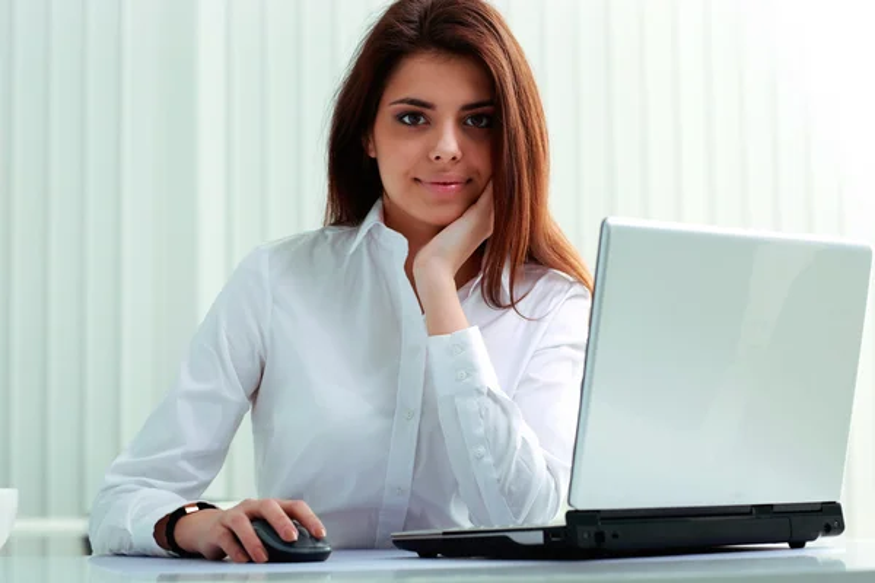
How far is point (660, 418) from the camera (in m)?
1.476
